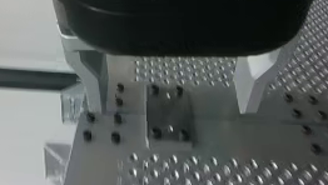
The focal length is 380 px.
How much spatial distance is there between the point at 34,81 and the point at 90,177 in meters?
0.228

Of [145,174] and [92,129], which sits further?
[92,129]

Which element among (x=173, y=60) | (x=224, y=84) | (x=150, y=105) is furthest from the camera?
(x=173, y=60)

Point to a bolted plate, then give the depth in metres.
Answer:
[171,116], 0.428 metres

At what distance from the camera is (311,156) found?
16.00 inches

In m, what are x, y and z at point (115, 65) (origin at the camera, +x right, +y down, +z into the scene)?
(-0.066, -0.037, 0.513)

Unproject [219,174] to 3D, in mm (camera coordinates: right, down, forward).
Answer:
(53, 79, 371)

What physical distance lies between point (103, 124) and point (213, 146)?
0.394ft

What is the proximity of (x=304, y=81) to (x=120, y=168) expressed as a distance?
29.8cm

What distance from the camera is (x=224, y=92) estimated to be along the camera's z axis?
48.6 cm

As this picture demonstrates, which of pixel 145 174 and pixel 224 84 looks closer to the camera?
pixel 145 174

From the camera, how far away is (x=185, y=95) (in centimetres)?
46.5

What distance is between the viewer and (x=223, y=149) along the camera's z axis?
0.401 m

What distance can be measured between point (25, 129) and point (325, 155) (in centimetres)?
108.3

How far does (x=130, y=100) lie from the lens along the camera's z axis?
0.452 m

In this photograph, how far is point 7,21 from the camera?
162.1 centimetres

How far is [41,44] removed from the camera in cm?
168.5

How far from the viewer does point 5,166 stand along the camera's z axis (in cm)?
114.1
